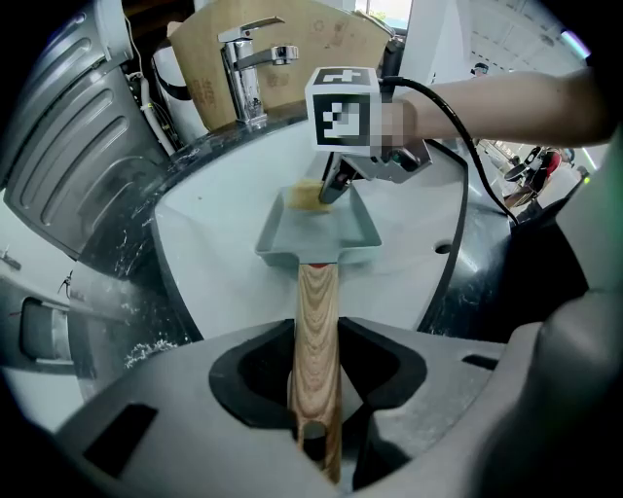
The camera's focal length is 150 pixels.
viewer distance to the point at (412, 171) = 16.2 centimeters
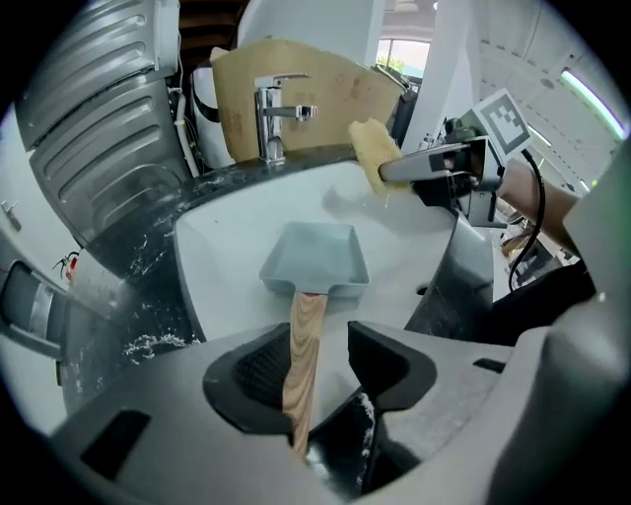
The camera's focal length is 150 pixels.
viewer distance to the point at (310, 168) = 30.4 centimeters
